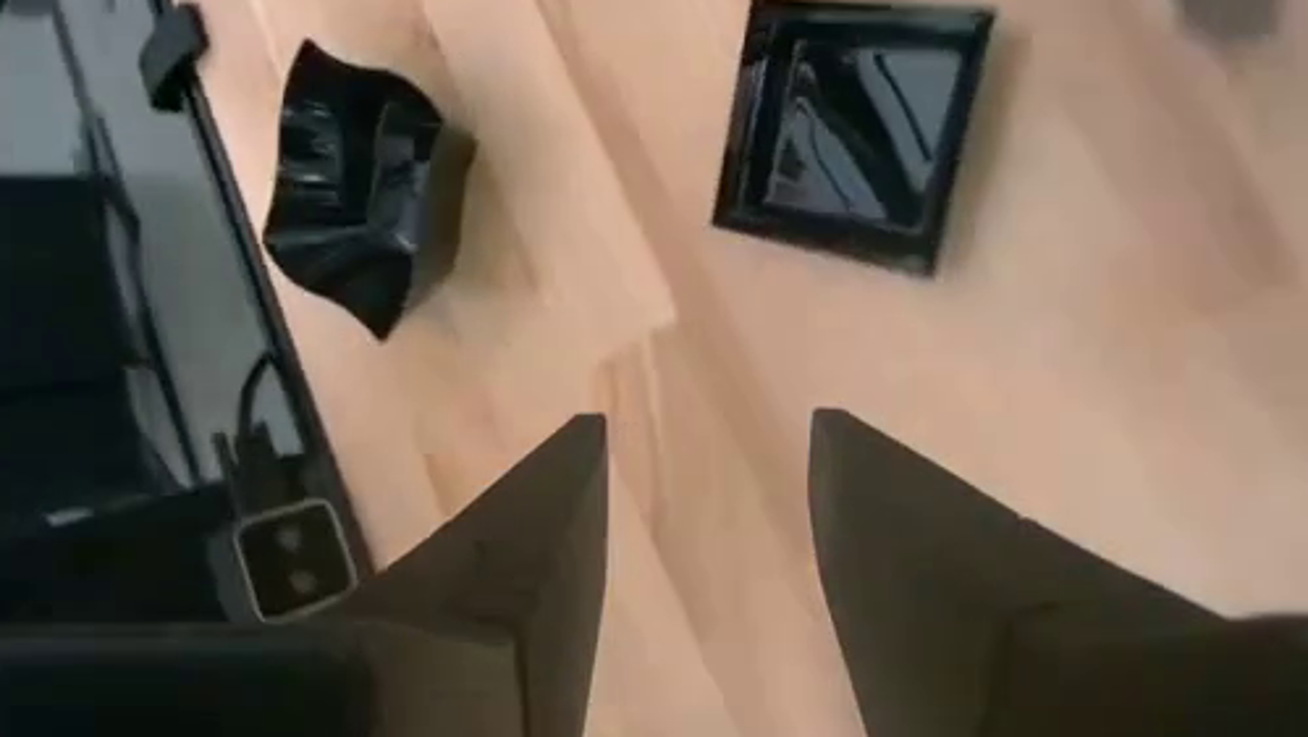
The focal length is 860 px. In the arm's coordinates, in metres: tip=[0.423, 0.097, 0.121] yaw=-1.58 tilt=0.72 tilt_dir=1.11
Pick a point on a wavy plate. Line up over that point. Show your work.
Wavy plate: pixel (360, 184)
Where the gripper would land: (996, 351)
Error right in the image ≈ -0.205 m
Error up in the image ≈ 0.046 m
Image right, in the arm's axes = (cos(yaw), sin(yaw)) = (cos(-1.58), sin(-1.58)) = (-0.009, -1.000)
Image up, in the arm's axes = (-sin(yaw), cos(yaw)) = (1.000, -0.009)
Move = error right * image right + error up * image up = -0.205 * (-0.009, -1.000) + 0.046 * (1.000, -0.009) = (0.048, 0.205) m
New position = tip + move = (0.423, 0.097) + (0.048, 0.205) = (0.471, 0.302) m
Distance to move = sqrt(0.048^2 + 0.205^2) = 0.211 m
Lined up before the move (within 0.02 m)? 0.211 >= 0.02, so no
